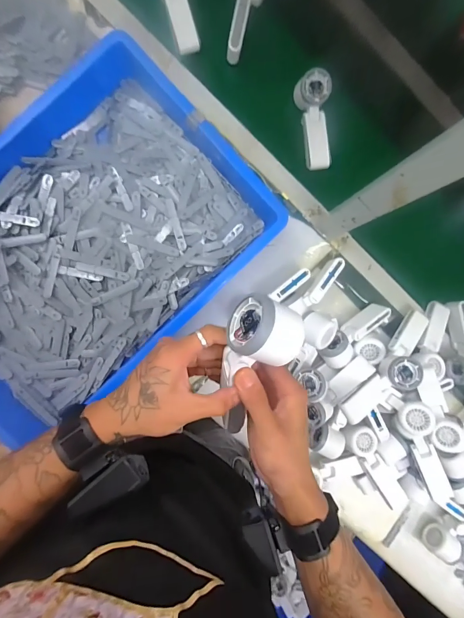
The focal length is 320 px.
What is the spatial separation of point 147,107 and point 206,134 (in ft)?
0.463

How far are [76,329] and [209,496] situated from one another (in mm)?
378

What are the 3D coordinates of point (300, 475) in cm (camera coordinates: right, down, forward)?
(6.4, 15.5, 30.0)

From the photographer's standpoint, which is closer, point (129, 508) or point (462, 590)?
point (129, 508)

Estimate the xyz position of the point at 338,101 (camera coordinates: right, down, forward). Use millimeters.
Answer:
(225, -439, 683)

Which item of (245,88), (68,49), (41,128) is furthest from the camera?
(245,88)

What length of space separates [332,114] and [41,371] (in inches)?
30.92

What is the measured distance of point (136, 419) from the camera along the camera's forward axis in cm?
29.8

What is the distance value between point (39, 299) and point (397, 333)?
0.667m

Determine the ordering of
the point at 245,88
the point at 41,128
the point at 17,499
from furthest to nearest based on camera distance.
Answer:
the point at 245,88 → the point at 41,128 → the point at 17,499

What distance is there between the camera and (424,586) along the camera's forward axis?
2.294 ft

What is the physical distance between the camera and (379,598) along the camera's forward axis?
31.6 cm

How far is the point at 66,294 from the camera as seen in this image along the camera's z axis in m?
0.564

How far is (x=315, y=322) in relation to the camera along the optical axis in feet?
1.858

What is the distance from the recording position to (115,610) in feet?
0.728

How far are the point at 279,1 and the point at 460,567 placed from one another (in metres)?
1.208

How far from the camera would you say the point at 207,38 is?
2.021 feet

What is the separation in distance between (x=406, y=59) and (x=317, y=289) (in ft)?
1.662

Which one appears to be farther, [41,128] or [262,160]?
[262,160]

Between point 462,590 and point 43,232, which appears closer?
point 43,232

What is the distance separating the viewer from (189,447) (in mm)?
490

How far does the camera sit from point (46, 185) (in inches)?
21.52

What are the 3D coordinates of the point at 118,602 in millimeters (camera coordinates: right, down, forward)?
(-81, 210, 231)
